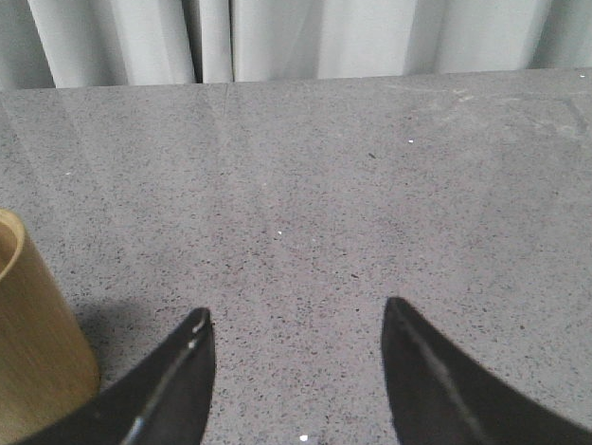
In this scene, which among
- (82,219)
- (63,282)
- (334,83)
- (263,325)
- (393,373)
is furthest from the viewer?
(334,83)

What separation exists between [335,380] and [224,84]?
443mm

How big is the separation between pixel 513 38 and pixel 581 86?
4.23 inches

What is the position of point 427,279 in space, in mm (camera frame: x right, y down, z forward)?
(105, 45, 374)

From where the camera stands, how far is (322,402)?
0.990ft

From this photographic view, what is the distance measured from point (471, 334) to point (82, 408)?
31.2cm

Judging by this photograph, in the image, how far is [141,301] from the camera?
362 millimetres

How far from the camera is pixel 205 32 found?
591mm

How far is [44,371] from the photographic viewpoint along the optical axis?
0.821ft

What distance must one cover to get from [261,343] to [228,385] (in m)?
0.04

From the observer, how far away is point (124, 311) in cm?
35.5

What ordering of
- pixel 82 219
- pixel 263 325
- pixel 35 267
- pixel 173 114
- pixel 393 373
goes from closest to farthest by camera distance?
1. pixel 393 373
2. pixel 35 267
3. pixel 263 325
4. pixel 82 219
5. pixel 173 114

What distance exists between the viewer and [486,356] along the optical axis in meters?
0.32

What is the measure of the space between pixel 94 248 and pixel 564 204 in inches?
16.79

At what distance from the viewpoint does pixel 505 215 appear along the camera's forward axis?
1.404 ft

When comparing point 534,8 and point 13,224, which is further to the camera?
point 534,8

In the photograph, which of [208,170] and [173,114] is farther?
[173,114]

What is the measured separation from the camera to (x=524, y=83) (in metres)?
0.62

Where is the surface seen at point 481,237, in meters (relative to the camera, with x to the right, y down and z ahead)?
(0.161, 0.013, 0.408)

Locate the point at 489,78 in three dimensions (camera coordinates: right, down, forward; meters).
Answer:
(0.260, -0.194, 0.628)

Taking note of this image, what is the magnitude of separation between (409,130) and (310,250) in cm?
22.4

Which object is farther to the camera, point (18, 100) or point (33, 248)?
point (18, 100)

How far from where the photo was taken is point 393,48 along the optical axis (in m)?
0.62
